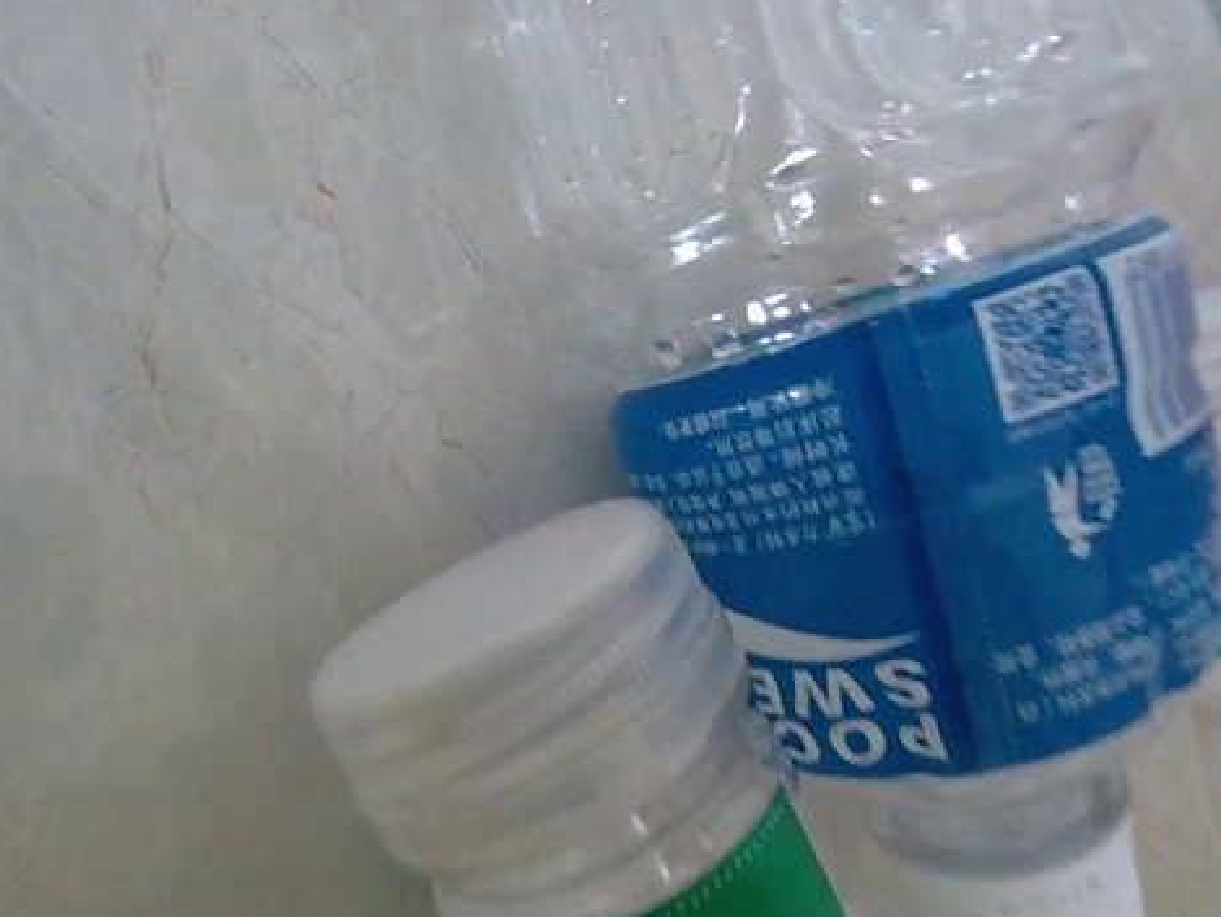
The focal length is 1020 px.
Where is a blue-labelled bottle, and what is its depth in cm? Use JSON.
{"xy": [822, 209], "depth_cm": 9.0}
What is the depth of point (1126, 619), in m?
0.10
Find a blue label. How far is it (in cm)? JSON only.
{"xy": [946, 505], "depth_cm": 9.3}
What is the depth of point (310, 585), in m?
0.12
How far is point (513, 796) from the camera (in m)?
0.09
